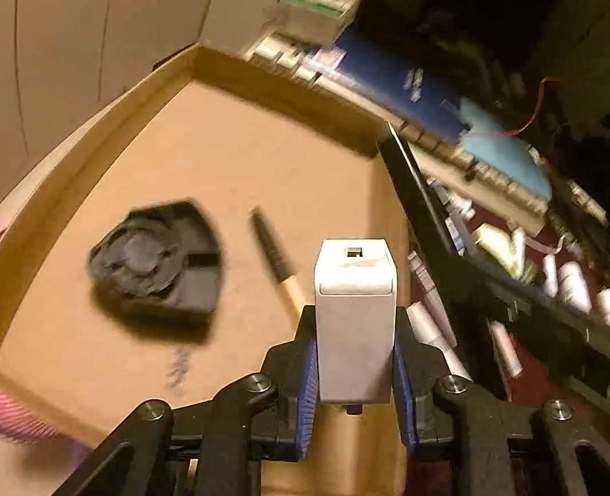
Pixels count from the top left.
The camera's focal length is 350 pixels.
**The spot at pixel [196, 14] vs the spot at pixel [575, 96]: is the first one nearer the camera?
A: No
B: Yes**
A: No

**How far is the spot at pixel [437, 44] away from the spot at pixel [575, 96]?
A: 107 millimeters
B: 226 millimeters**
B: 226 millimeters

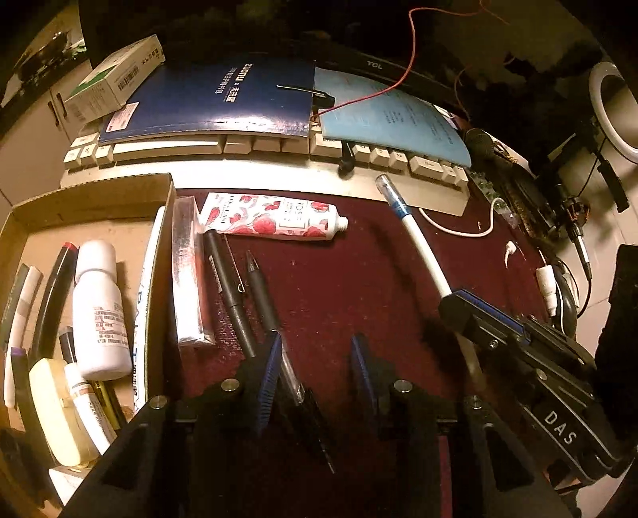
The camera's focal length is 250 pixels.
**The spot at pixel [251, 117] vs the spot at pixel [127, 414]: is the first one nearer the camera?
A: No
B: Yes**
A: No

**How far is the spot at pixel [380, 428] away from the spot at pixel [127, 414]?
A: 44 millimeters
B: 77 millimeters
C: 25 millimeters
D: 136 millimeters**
D: 136 millimeters

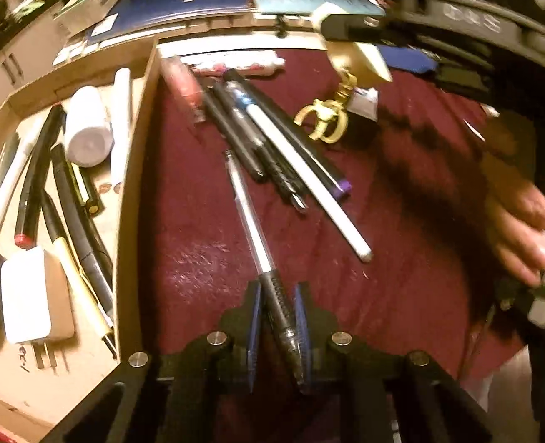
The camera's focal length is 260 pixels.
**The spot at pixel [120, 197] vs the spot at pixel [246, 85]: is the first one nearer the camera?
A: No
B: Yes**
B: Yes

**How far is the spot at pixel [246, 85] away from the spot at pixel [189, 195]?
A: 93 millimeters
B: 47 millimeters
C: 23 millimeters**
A: 93 millimeters

